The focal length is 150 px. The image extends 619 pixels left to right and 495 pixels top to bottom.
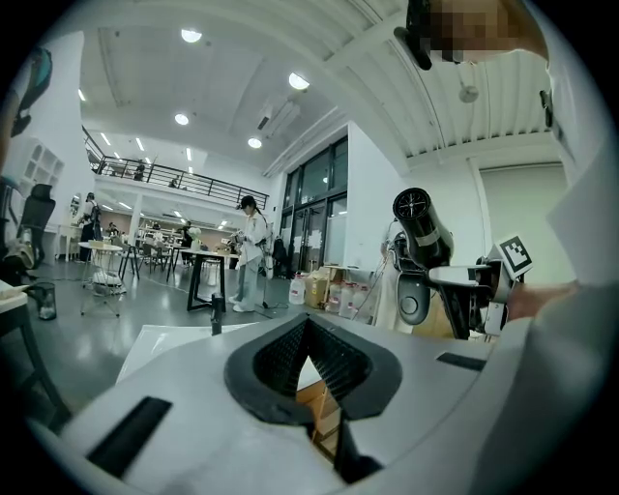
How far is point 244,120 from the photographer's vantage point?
4142mm

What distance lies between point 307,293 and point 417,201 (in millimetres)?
2538

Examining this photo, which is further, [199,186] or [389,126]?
[199,186]

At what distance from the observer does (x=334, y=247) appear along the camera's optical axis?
3.57 meters

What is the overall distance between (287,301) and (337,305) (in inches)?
35.47

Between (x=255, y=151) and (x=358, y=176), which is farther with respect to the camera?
(x=255, y=151)

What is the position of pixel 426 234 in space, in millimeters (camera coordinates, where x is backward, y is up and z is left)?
(-151, 9, -152)

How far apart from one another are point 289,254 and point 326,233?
1763 millimetres

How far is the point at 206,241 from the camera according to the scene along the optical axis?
7130mm

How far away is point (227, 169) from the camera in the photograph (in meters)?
5.62

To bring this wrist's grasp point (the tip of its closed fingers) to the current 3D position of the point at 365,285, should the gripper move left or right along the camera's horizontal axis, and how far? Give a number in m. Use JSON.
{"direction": "right", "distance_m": 0.858}

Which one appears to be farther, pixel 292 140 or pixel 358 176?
pixel 292 140

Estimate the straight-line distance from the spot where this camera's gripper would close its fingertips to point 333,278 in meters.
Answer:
2.52

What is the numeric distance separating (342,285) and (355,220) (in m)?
1.30

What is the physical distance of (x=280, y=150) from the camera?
5.46m

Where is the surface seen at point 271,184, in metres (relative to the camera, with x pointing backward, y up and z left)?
(-6.674, 2.792, 1.640)

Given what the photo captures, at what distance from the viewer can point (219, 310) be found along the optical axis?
47.1 cm

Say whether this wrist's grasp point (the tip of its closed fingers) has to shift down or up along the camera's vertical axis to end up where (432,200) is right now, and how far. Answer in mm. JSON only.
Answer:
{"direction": "up", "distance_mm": 658}

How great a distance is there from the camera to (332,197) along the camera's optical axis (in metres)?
3.77

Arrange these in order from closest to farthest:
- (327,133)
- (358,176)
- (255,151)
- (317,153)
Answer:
1. (358,176)
2. (327,133)
3. (317,153)
4. (255,151)

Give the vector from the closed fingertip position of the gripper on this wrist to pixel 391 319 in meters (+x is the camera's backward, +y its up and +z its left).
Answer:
(-1.235, -0.812, -0.943)

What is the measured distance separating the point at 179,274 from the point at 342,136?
5.95 metres

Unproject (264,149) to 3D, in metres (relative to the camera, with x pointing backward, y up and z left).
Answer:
(-5.463, 3.946, 1.730)

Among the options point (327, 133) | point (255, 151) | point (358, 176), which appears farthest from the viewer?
point (255, 151)

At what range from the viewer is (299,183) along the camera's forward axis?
529.3 centimetres

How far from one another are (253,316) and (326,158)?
15.771ft

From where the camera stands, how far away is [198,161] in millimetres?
5200
